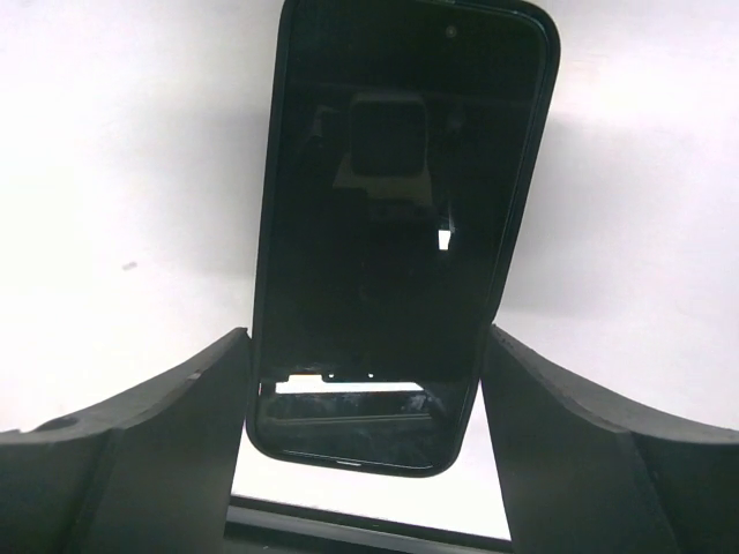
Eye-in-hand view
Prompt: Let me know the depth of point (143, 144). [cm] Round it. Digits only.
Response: 16

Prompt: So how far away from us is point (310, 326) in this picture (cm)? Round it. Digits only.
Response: 14

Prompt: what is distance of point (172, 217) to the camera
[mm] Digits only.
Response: 170

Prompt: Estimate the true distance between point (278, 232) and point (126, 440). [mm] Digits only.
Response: 73

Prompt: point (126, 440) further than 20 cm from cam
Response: Nope

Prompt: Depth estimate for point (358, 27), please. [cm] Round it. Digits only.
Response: 11

